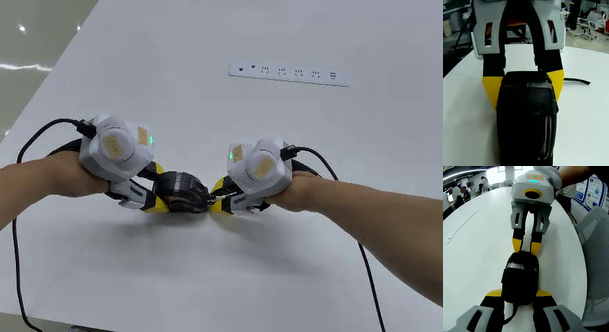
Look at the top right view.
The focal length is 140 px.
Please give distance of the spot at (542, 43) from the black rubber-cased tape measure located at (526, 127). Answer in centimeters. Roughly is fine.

I get 9 cm.

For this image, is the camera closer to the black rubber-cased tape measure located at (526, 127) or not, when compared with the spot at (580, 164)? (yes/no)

yes

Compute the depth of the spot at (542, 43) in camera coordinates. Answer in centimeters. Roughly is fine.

Approximately 14 cm.

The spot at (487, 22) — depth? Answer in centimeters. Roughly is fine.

Close to 13 cm.

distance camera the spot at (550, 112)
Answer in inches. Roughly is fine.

The camera is 4 in from the spot at (550, 112).

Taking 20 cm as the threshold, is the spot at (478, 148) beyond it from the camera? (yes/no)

no

